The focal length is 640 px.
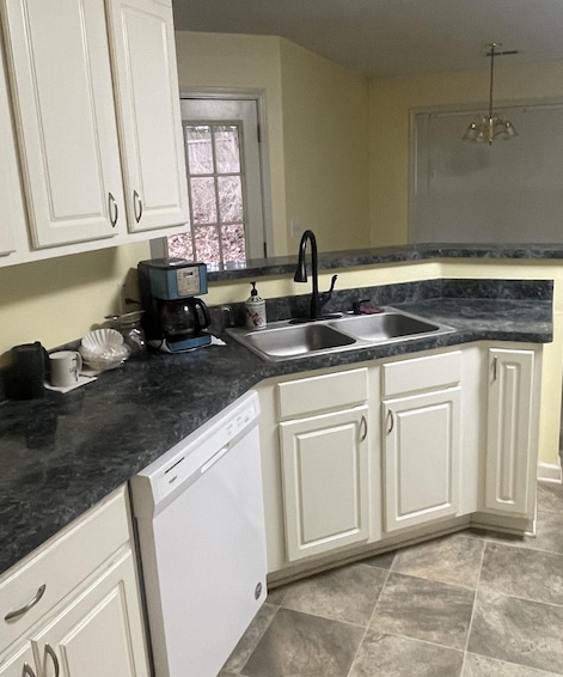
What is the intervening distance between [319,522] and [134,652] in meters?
1.00

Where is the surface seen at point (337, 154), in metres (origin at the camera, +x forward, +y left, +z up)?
(5.54, -0.48, 1.56)

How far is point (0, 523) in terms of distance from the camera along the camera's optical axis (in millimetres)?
1200

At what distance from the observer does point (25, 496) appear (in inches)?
51.3

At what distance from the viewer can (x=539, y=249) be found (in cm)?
288

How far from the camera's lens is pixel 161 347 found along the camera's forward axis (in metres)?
2.34

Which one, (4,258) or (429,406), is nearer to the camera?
(4,258)

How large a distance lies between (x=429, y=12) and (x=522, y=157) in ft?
8.12

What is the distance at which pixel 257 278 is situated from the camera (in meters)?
2.72

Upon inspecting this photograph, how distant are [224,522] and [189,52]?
10.7 feet

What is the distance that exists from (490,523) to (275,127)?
2.91 meters

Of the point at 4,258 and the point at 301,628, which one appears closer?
the point at 4,258

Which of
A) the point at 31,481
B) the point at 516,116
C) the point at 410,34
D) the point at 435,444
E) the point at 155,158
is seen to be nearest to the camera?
the point at 31,481

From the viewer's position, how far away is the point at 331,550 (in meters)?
2.42

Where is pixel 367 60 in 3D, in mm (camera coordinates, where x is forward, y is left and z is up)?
(5248, -696, 2235)

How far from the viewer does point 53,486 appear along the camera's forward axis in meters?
1.35

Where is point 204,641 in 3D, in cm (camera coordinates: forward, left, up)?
(175, 21, -84)

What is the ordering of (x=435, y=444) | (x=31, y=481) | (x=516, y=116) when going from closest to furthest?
(x=31, y=481), (x=435, y=444), (x=516, y=116)

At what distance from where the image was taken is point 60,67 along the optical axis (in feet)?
5.69

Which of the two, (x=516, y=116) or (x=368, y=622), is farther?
(x=516, y=116)

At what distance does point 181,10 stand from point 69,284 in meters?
2.08

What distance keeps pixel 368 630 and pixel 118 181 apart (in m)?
1.68

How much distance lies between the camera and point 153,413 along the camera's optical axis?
1.74m
